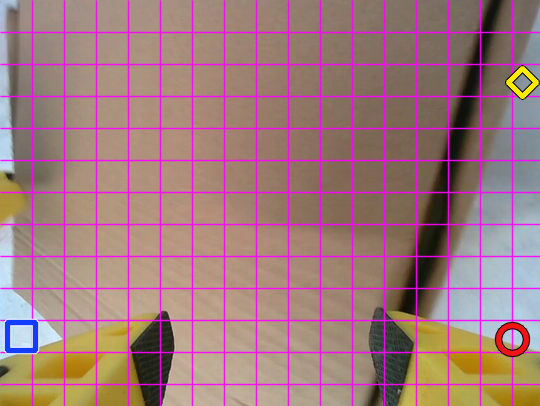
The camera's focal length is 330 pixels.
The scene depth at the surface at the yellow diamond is 11.9 cm.
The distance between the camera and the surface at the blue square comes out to 42.7 cm.
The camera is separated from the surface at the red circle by 13.0 cm.
